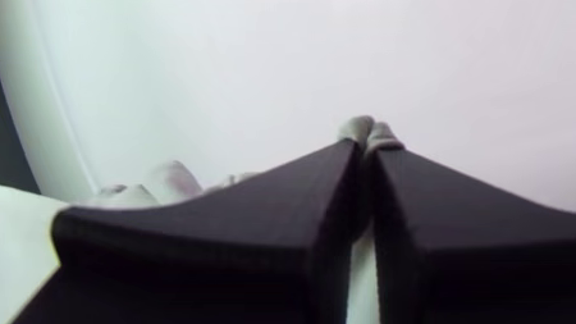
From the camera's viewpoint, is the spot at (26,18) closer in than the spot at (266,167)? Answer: No
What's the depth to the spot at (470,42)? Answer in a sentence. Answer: The distance from the camera to the spot at (470,42) is 55.1 centimeters.
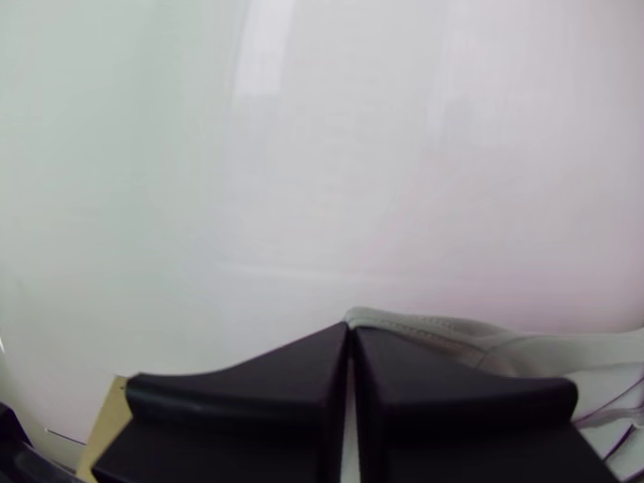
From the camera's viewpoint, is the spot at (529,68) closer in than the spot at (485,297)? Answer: Yes
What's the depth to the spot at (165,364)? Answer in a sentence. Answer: The distance from the camera to the spot at (165,364) is 47.7 centimeters.
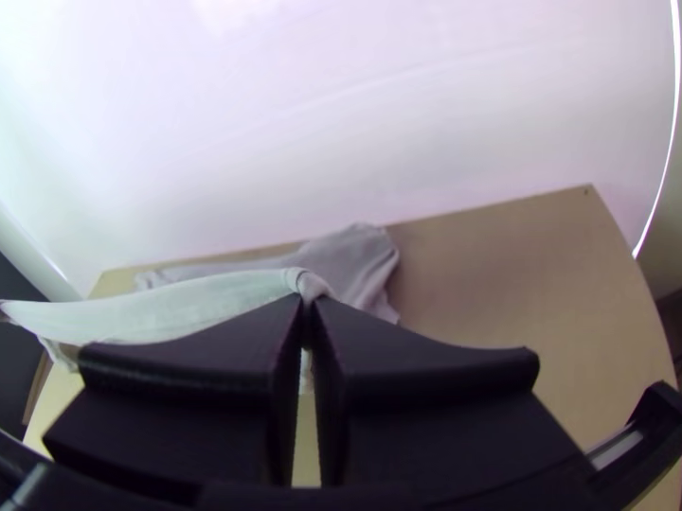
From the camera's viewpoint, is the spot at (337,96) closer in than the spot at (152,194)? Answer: Yes
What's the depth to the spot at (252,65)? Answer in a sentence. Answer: The distance from the camera to the spot at (252,65) is 36.9 centimeters.
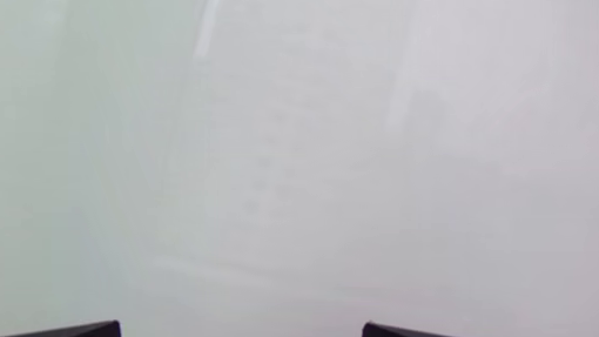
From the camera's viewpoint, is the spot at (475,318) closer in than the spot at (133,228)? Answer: No
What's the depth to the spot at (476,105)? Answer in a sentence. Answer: The distance from the camera to the spot at (476,105) is 35.4 centimeters.
